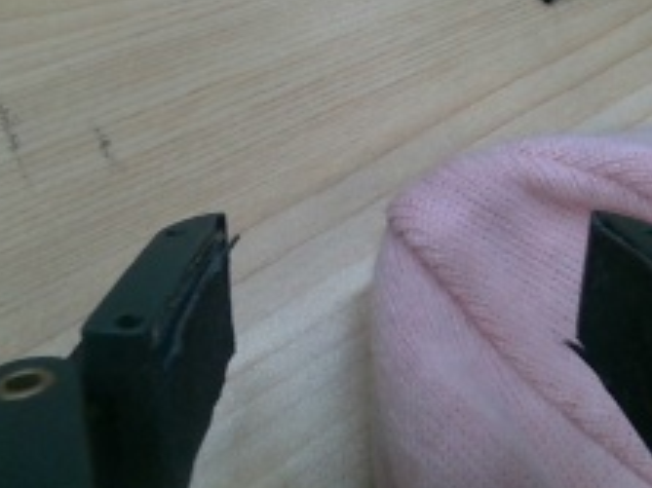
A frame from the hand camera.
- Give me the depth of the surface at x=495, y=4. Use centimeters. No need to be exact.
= 20
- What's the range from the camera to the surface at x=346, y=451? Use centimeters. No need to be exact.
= 14
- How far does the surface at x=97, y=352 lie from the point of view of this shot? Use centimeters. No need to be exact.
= 7
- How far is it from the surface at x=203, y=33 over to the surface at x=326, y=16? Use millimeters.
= 37
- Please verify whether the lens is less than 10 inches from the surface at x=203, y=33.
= yes
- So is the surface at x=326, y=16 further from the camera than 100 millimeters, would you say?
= yes
